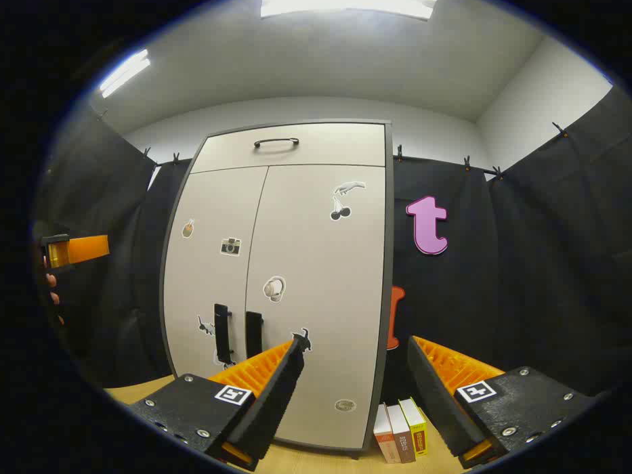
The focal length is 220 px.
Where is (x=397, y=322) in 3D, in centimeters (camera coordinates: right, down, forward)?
(31.3, 39.2, 75.5)

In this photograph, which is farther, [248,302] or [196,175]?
[196,175]

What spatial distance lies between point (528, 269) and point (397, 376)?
0.744 meters

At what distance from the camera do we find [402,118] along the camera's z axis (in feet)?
5.871

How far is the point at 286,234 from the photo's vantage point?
0.462m

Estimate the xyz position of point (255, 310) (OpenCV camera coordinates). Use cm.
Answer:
(-13.5, 17.5, 42.6)

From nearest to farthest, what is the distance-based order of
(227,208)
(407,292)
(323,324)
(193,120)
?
(323,324), (227,208), (407,292), (193,120)

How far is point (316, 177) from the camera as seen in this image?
493 mm

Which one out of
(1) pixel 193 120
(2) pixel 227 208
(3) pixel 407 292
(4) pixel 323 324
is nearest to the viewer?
(4) pixel 323 324

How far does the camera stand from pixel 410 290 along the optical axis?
789mm

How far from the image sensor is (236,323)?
1.414 ft

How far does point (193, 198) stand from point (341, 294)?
518 mm

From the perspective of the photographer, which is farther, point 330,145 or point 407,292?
point 407,292

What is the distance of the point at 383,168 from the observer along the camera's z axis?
1.502 feet

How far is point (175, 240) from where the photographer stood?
1.711 feet

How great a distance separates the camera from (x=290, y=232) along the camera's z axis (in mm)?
461

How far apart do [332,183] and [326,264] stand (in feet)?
0.676

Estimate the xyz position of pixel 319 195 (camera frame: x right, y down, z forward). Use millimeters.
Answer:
(6, -105, 474)

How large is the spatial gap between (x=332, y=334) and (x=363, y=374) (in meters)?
0.118

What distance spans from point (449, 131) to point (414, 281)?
201.1 cm

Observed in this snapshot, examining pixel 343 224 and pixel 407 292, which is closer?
pixel 343 224

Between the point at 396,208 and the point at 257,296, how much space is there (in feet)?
2.476

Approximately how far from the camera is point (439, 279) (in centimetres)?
77.7
